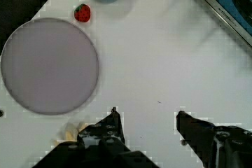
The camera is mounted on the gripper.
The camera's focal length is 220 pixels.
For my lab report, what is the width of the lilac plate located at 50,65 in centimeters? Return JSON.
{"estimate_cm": 23.1}

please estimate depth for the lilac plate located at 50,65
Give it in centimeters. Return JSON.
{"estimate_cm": 51.9}

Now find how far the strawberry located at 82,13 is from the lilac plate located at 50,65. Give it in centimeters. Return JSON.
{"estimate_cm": 15.0}

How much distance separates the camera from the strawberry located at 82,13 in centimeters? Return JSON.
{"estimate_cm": 52.9}

